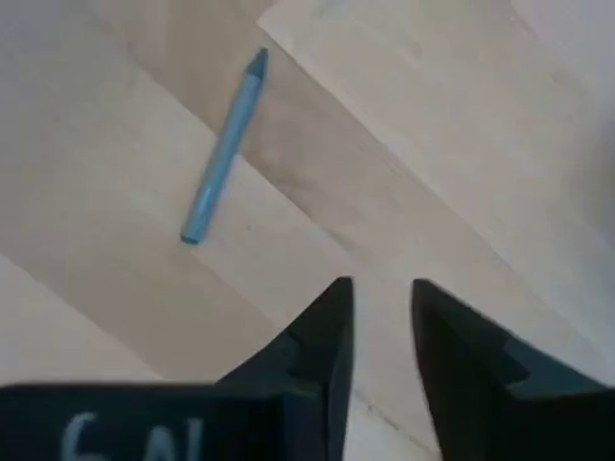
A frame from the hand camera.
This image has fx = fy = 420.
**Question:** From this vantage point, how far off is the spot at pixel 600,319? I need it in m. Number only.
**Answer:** 0.20

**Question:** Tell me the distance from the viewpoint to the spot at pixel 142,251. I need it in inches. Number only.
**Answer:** 7

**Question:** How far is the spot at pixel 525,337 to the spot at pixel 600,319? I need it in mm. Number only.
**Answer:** 43

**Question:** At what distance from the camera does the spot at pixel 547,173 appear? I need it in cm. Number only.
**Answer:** 19

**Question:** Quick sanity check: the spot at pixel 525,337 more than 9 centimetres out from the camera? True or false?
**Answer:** True.

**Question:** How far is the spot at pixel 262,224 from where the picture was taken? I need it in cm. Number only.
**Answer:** 19

